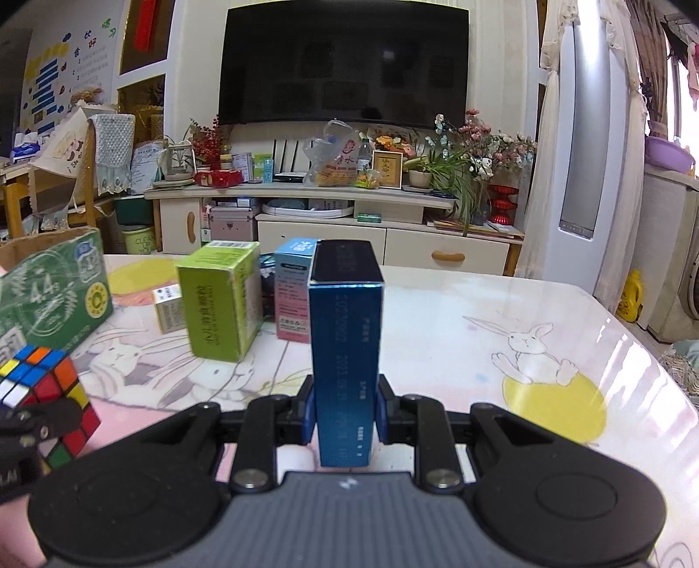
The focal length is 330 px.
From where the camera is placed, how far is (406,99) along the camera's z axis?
121.0 cm

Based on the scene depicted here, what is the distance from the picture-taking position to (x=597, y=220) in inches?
37.90

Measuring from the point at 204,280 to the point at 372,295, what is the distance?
0.174 meters

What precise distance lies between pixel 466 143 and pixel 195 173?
47.02 inches

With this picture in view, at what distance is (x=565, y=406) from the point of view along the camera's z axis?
21.7 cm

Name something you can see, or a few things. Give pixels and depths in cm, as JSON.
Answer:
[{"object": "upright blue medicine box", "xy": [345, 345], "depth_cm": 9.8}, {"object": "table", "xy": [524, 315], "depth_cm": 35.2}]

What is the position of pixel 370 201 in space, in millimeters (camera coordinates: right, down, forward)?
(82, -417, 1245)

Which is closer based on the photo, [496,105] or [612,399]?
[612,399]

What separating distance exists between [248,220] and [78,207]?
948mm

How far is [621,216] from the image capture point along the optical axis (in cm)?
90.1

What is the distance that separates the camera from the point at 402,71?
115.0cm

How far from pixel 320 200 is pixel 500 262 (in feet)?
2.595

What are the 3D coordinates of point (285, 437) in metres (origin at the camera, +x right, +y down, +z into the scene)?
(-0.020, 0.040, 0.093)

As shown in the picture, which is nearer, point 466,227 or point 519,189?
point 466,227

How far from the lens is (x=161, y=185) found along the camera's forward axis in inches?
49.83

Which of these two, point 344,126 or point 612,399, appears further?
point 344,126

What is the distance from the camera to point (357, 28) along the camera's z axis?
3.480ft

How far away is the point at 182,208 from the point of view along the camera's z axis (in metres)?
1.266
